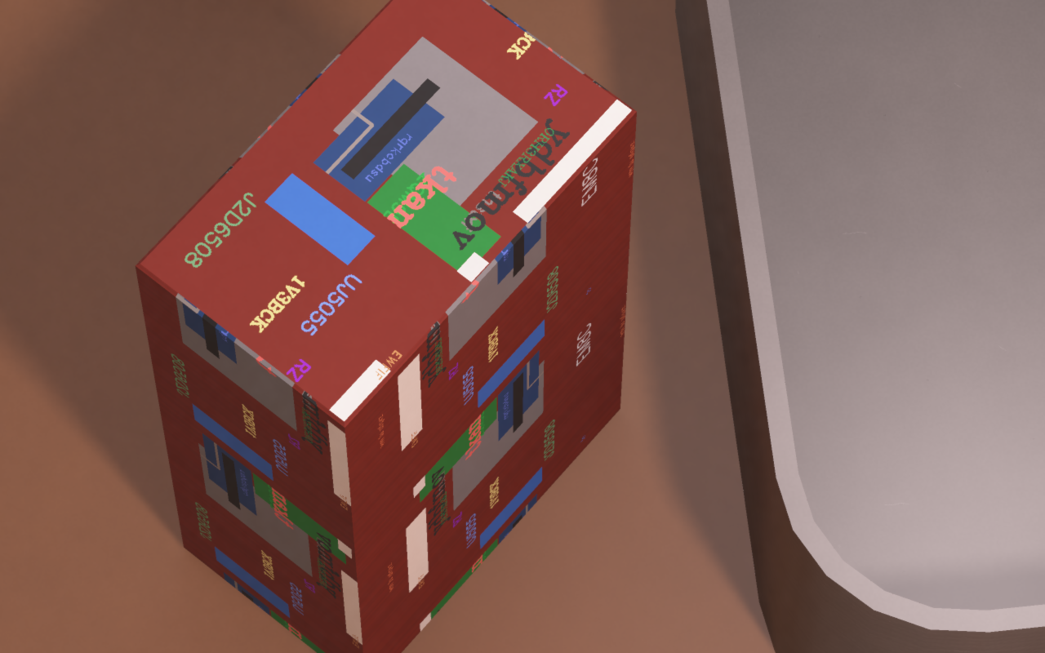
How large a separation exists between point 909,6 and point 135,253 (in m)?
0.21

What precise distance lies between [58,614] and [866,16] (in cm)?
26.0

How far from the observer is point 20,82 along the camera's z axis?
1.17 metres

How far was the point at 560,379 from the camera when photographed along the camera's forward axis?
107.2 cm

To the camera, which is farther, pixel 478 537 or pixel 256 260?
pixel 478 537

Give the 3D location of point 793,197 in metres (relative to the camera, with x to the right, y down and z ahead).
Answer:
(0.068, -0.033, 1.157)

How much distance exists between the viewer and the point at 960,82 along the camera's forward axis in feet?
3.84

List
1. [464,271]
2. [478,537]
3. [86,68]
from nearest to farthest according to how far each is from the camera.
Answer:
[464,271]
[478,537]
[86,68]

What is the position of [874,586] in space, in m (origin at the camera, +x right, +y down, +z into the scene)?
(0.080, 0.059, 1.032)

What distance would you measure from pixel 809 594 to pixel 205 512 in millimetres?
145

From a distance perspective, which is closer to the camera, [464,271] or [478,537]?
[464,271]

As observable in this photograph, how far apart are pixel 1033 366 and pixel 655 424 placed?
0.10 m

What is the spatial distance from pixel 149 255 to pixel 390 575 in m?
0.12

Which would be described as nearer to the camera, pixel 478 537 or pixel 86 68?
pixel 478 537

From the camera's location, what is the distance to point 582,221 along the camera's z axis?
1.01 metres

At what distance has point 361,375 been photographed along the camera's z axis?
0.96 meters

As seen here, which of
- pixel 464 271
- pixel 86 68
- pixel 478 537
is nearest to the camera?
pixel 464 271

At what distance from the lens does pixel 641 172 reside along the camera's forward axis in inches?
45.78

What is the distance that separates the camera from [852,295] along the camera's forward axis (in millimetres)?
1145

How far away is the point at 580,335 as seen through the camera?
1062 mm

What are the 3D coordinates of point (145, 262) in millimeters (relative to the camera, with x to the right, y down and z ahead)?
(-80, -14, 973)

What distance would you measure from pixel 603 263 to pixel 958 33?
6.91 inches

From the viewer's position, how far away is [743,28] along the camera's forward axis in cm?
117.7
